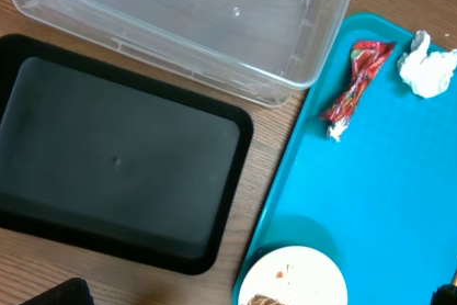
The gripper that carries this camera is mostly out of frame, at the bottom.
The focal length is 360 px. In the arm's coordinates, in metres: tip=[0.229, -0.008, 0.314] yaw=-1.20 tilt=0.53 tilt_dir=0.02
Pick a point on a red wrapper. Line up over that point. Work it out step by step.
Red wrapper: pixel (369, 55)
Spot straight below the gripper: (206, 211)
Offset right in the picture ≈ 0.188 m
Offset up in the picture ≈ 0.188 m
Picture right, in the arm's axes = (cos(yaw), sin(yaw)) = (cos(-1.20), sin(-1.20)) = (0.362, -0.932)
Picture up, in the arm's axes = (-sin(yaw), cos(yaw)) = (0.932, 0.362)
Move = offset right * picture right + offset up * picture up = 0.188 * (0.362, -0.932) + 0.188 * (0.932, 0.362) = (0.243, -0.107) m
Goal = tip + move = (0.229, -0.008) + (0.243, -0.107) = (0.472, -0.115) m
Length of the move = sqrt(0.243^2 + (-0.107)^2) = 0.266 m
Lined up before the move (within 0.02 m)? 0.266 >= 0.02, so no
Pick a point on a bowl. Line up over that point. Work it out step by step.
Bowl: pixel (297, 275)
Spot straight below the gripper: (206, 211)
Offset right in the picture ≈ 0.105 m
Offset up in the picture ≈ -0.073 m
Picture right, in the arm's axes = (cos(yaw), sin(yaw)) = (cos(-1.20), sin(-1.20)) = (0.362, -0.932)
Picture up, in the arm's axes = (-sin(yaw), cos(yaw)) = (0.932, 0.362)
Move = offset right * picture right + offset up * picture up = 0.105 * (0.362, -0.932) + (-0.073) * (0.932, 0.362) = (-0.030, -0.124) m
Goal = tip + move = (0.229, -0.008) + (-0.030, -0.124) = (0.199, -0.132) m
Length of the move = sqrt((-0.030)^2 + (-0.124)^2) = 0.128 m
Lined up before the move (within 0.02 m)? 0.128 >= 0.02, so no
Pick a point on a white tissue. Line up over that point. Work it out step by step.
White tissue: pixel (426, 71)
Spot straight below the gripper: (206, 211)
Offset right in the picture ≈ 0.259 m
Offset up in the picture ≈ 0.171 m
Picture right, in the arm's axes = (cos(yaw), sin(yaw)) = (cos(-1.20), sin(-1.20)) = (0.362, -0.932)
Picture up, in the arm's axes = (-sin(yaw), cos(yaw)) = (0.932, 0.362)
Move = offset right * picture right + offset up * picture up = 0.259 * (0.362, -0.932) + 0.171 * (0.932, 0.362) = (0.253, -0.179) m
Goal = tip + move = (0.229, -0.008) + (0.253, -0.179) = (0.482, -0.187) m
Length of the move = sqrt(0.253^2 + (-0.179)^2) = 0.310 m
Lined up before the move (within 0.02 m)? 0.310 >= 0.02, so no
